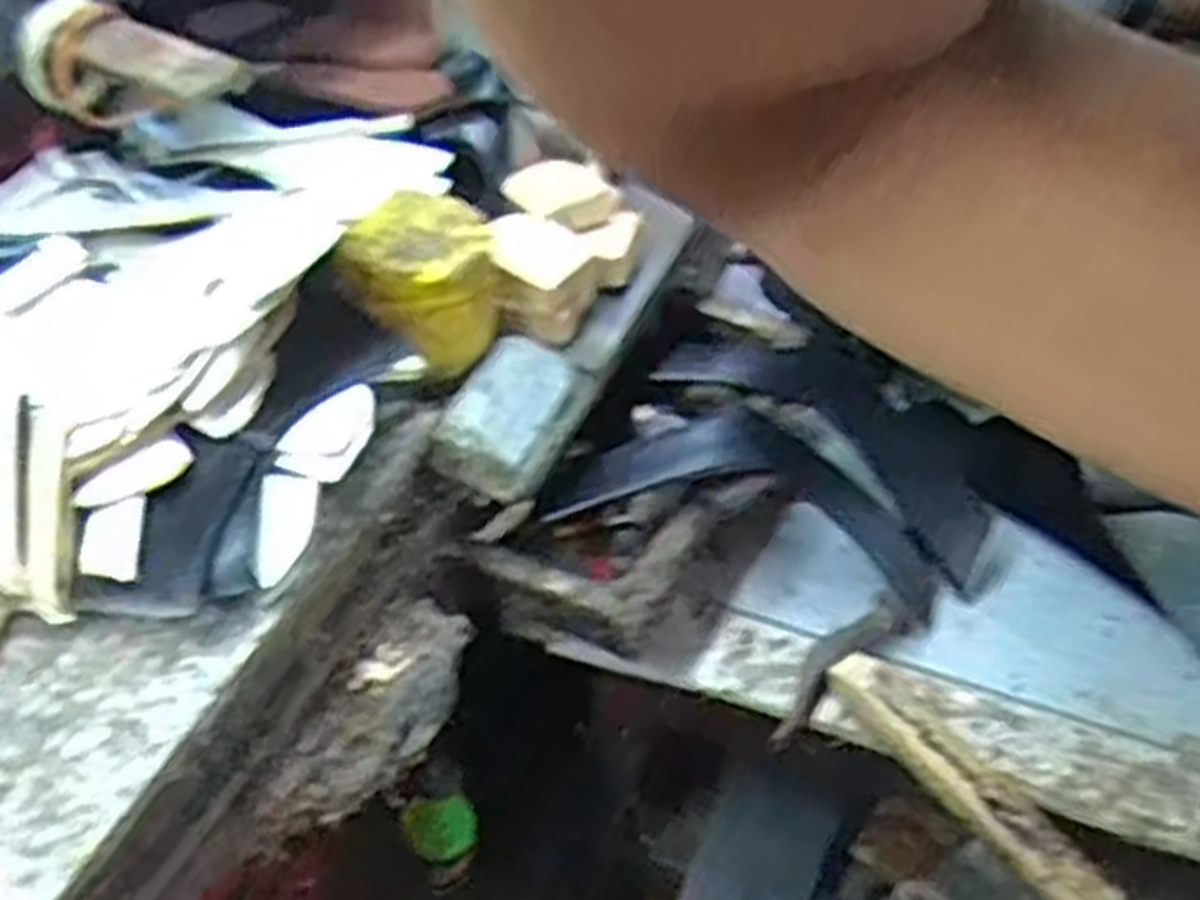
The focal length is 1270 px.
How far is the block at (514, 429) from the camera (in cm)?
76.6
